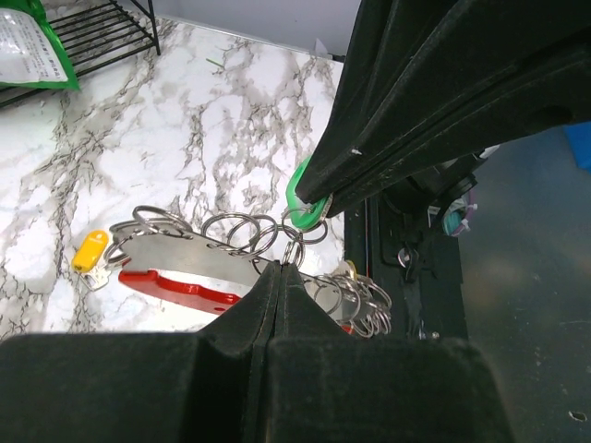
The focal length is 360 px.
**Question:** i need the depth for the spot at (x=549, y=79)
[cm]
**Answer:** From where the picture was taken, the spot at (x=549, y=79) is about 7 centimeters away.

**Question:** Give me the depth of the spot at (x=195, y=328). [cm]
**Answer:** The camera sees the spot at (x=195, y=328) at a depth of 37 centimeters.

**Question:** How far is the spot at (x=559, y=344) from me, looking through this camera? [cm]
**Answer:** The distance from the camera to the spot at (x=559, y=344) is 46 centimeters.

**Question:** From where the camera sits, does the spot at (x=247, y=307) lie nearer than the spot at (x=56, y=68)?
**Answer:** yes

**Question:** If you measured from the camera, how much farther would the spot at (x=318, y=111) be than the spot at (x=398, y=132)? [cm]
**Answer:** Along the optical axis, the spot at (x=318, y=111) is offset behind the spot at (x=398, y=132) by 44 centimeters.

